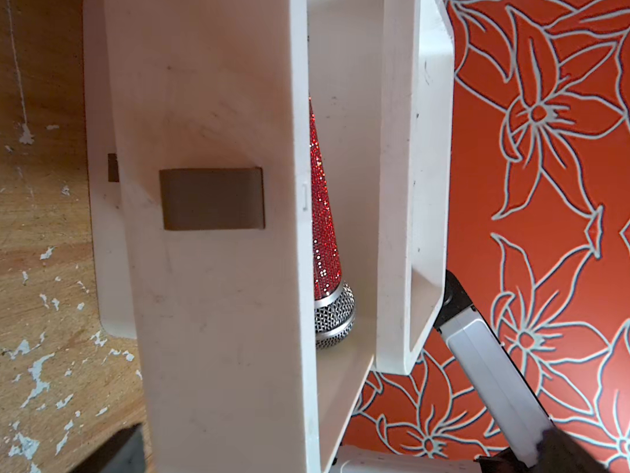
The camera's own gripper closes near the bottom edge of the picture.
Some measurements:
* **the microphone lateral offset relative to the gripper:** Right 0.1 centimeters.
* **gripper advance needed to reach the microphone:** 14.3 centimeters.
